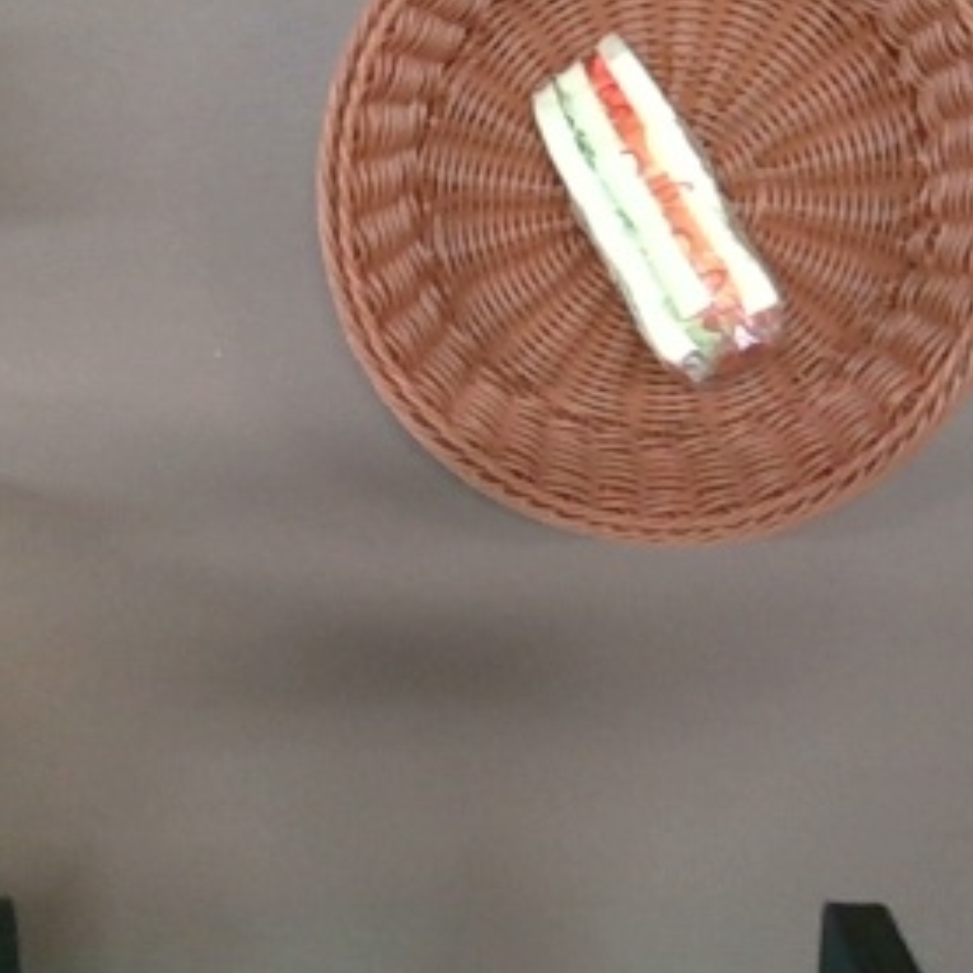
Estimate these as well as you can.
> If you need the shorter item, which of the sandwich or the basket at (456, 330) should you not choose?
the basket
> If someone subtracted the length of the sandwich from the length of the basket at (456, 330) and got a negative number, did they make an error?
yes
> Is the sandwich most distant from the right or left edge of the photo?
left
